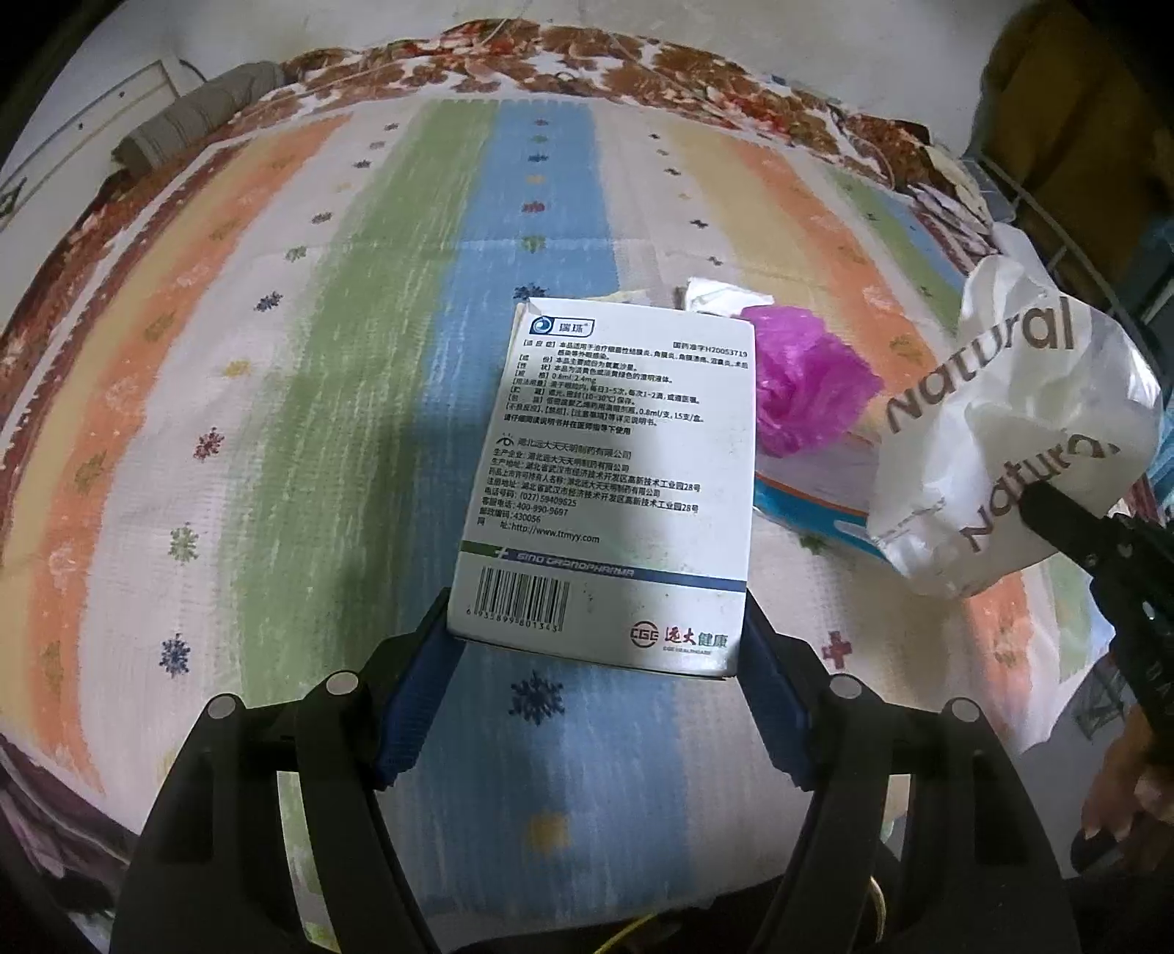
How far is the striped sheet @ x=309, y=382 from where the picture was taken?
21.6 centimetres
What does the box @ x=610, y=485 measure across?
6.9 centimetres
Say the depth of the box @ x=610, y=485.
10.8 centimetres
